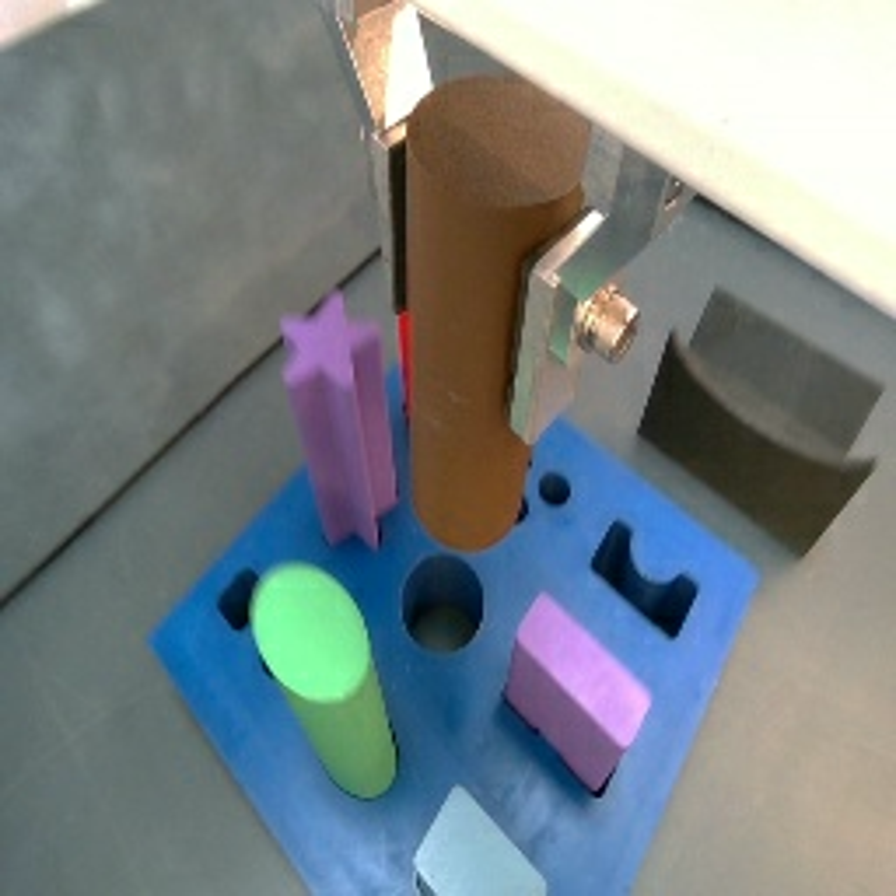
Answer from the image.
Depth check: which is nearer the camera, the pale blue block at x=481, y=855 or the purple block at x=579, y=687? -> The pale blue block is nearer.
If you measured straight from the green cylinder at x=323, y=673 to the purple star peg at x=334, y=414 with a ruler, what would you get? Give it in centimetres. -> My estimate is 9.7 cm.
Would the green cylinder at x=323, y=673 go between two walls 1.4 cm apart? -> Nope
Which is at less depth: the board at x=211, y=638 or the purple star peg at x=334, y=414? -> Looks like the purple star peg.
Between the board at x=211, y=638 and the purple block at x=579, y=687, what's the distance? Give it in centimetres. -> Around 18.2 cm, point to point.
